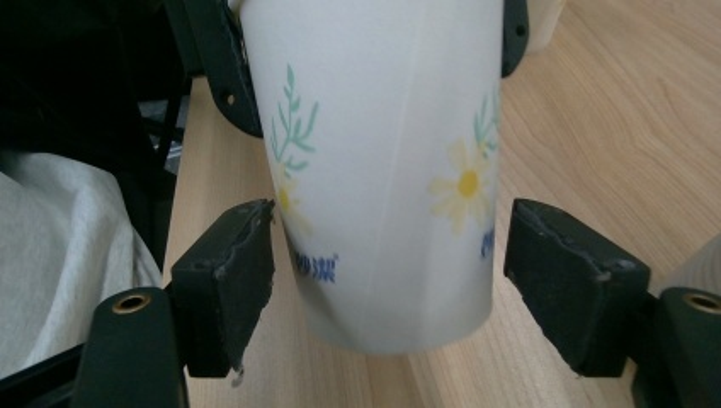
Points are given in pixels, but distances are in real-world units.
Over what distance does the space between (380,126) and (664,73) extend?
29.2cm

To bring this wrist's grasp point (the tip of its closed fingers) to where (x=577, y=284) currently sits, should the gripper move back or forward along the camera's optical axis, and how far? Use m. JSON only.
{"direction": "back", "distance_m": 0.043}

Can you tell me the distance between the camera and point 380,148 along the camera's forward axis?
0.223 ft

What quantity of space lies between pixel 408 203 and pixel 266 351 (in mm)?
156

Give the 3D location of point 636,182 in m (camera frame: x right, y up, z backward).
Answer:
(0.160, 0.012, -0.212)

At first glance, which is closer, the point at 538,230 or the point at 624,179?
the point at 538,230

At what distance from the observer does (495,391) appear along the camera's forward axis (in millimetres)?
165

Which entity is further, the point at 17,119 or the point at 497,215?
the point at 17,119

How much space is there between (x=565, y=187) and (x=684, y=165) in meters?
0.068

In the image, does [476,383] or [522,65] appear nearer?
[476,383]

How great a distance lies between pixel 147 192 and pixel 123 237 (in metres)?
0.106

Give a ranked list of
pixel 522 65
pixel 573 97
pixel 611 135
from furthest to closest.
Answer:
1. pixel 522 65
2. pixel 573 97
3. pixel 611 135

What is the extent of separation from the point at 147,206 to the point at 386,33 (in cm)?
28.6

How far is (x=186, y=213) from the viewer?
0.842 feet

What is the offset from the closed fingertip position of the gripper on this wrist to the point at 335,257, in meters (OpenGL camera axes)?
(-0.014, -0.004, 0.038)

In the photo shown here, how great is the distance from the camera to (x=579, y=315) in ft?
0.227

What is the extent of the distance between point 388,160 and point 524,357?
14.7 cm

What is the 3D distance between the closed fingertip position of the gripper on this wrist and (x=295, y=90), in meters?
0.055

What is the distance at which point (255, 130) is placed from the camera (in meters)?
0.110

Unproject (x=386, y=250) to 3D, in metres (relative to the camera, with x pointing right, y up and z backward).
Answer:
(0.006, -0.011, -0.084)

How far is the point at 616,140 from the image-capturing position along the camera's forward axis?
23.1 centimetres

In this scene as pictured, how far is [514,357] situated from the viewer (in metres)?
0.171

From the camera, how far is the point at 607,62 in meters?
0.273

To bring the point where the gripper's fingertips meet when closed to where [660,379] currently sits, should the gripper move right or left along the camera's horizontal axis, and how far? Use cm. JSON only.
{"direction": "right", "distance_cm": 3.8}

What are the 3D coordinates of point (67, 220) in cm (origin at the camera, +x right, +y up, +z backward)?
(-18.8, -1.1, -23.5)

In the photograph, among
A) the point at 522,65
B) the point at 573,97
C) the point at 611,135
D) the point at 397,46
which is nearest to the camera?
the point at 397,46

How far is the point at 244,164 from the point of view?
275mm
